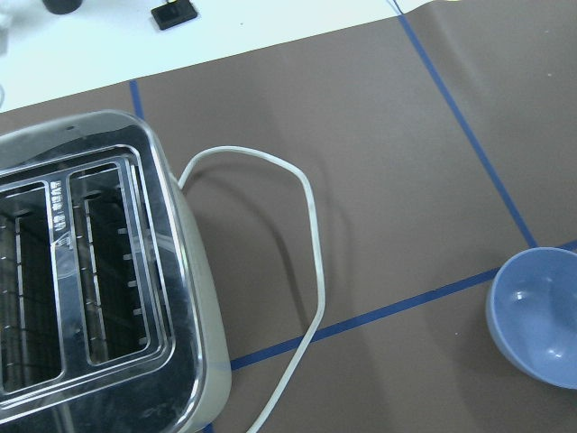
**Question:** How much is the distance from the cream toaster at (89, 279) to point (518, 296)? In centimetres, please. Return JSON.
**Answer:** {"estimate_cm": 42.8}

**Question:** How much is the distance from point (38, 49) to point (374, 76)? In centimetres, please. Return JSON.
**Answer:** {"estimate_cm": 48.5}

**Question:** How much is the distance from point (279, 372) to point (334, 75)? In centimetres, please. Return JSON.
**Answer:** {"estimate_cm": 39.4}

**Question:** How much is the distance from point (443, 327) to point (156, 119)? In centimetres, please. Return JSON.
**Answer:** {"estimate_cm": 42.9}

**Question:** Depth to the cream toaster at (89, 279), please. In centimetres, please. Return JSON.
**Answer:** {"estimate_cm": 31.1}

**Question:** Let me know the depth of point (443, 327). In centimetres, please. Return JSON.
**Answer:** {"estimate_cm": 44.9}

